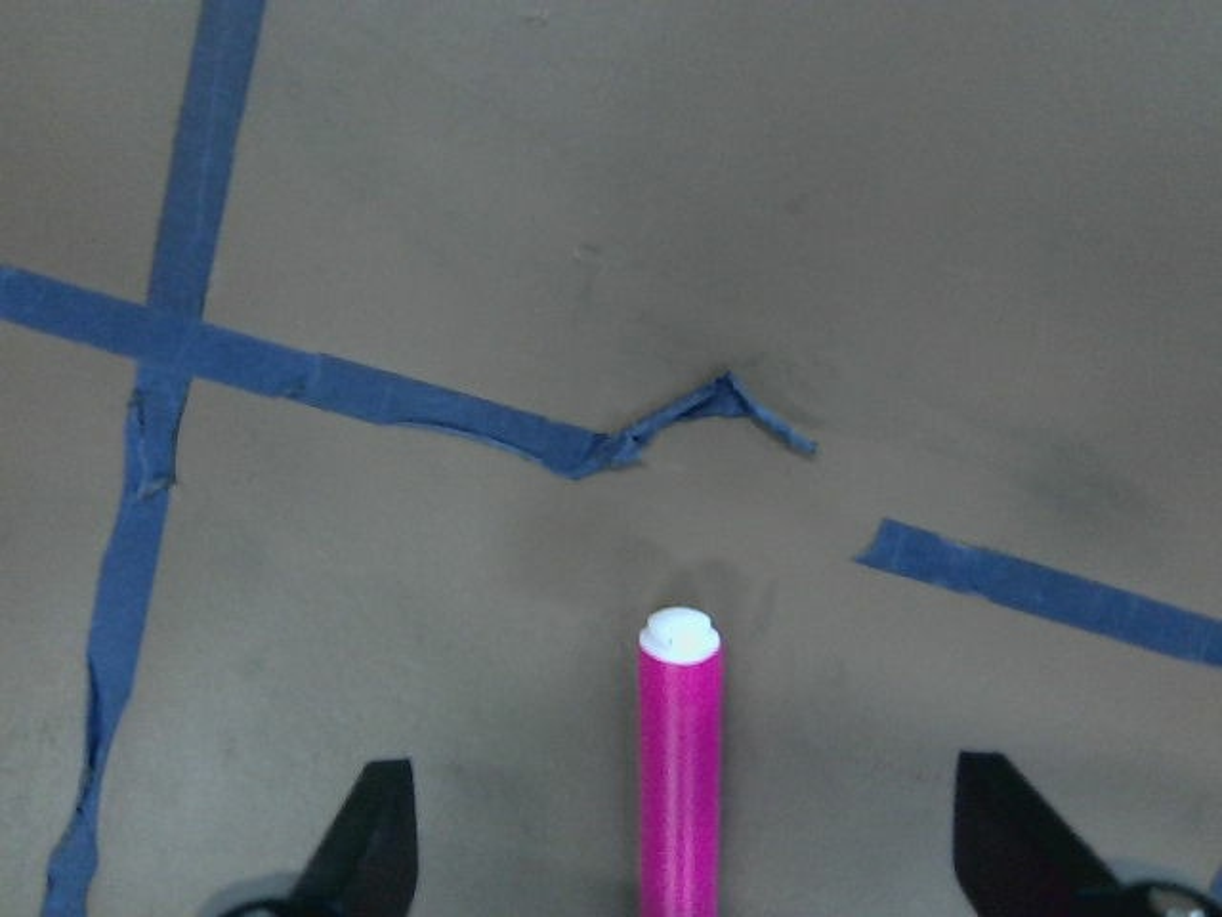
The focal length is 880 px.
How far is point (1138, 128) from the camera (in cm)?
15.5
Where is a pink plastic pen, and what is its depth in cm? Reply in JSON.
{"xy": [680, 644], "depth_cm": 16.4}
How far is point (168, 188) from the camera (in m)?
0.153
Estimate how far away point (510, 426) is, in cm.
16.4
